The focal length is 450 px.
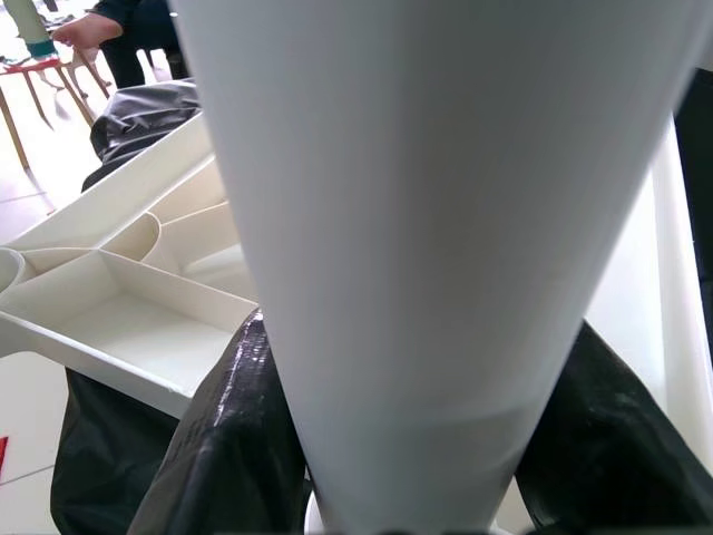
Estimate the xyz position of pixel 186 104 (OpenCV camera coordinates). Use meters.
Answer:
(-0.191, -0.170, 0.502)

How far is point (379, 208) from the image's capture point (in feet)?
0.15

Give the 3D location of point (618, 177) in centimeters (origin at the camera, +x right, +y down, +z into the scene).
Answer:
(2.7, -0.8, 4.6)

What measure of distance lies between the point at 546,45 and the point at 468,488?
0.176 feet

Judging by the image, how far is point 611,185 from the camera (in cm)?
4.6

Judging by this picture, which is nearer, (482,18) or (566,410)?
(482,18)

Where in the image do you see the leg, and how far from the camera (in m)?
[446,223], 0.045 m

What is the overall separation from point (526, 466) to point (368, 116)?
53 millimetres

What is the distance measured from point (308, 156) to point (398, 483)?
0.04 m

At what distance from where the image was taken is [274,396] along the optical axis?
0.06 meters

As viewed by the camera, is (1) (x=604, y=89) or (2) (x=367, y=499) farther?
(2) (x=367, y=499)

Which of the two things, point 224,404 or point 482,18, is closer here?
point 482,18

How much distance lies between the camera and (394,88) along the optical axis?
38mm

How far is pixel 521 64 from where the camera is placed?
3.7 centimetres

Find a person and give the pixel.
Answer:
(113, 27)

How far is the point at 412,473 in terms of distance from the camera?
0.187 feet

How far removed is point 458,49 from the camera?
0.04 m

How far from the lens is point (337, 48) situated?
0.122 feet

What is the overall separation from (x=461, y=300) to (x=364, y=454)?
0.077 feet
